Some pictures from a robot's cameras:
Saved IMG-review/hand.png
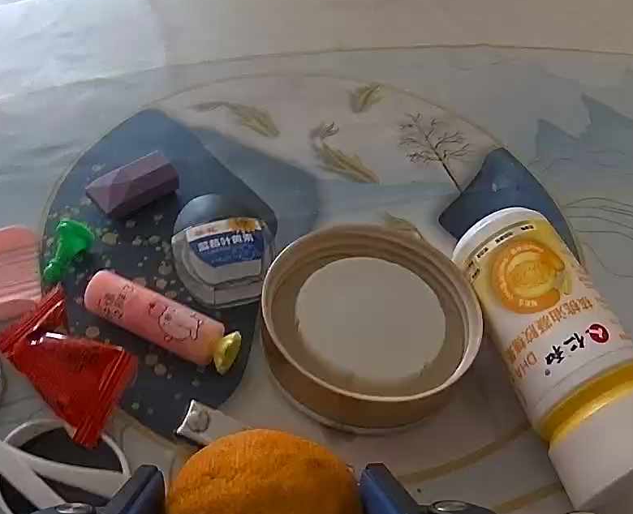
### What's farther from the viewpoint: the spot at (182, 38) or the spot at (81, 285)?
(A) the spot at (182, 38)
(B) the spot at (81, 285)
A

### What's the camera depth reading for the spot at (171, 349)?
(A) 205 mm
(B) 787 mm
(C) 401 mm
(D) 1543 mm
A

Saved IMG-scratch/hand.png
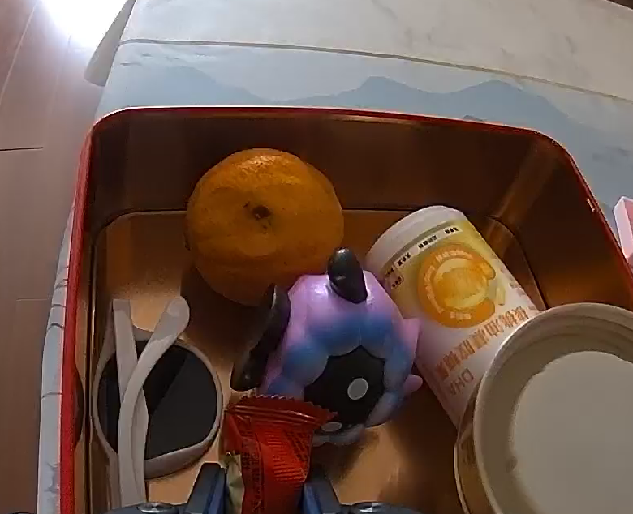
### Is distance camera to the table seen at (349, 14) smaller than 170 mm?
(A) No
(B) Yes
A

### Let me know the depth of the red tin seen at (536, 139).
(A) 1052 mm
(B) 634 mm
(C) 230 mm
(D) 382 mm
C

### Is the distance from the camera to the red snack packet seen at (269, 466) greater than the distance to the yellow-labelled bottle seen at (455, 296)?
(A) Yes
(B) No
B

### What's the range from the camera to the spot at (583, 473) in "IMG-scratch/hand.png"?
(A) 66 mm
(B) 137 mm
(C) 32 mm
B

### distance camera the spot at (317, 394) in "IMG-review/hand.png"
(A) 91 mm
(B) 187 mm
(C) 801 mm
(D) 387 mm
B

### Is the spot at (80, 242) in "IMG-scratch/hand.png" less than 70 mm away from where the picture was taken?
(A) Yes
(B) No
B

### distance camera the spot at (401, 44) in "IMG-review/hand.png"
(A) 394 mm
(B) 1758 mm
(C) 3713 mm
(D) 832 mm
A

